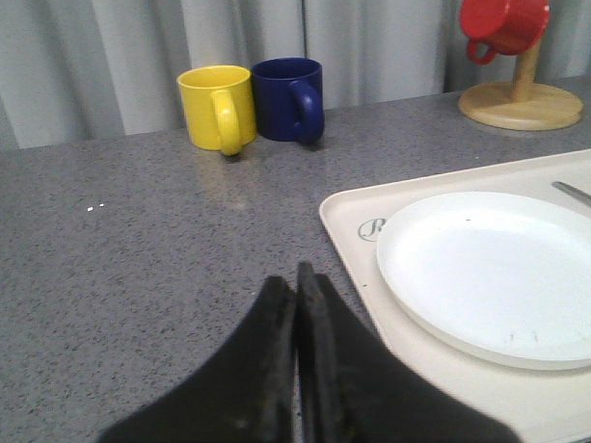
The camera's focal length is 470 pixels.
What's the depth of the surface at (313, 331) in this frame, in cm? about 9.4 cm
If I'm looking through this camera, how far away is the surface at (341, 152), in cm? about 55.0 cm
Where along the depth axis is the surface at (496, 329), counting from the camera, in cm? about 31.9 cm
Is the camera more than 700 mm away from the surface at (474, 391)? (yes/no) no
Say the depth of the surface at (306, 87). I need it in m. about 0.528 m
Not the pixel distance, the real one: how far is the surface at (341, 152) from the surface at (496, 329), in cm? about 28.8 cm
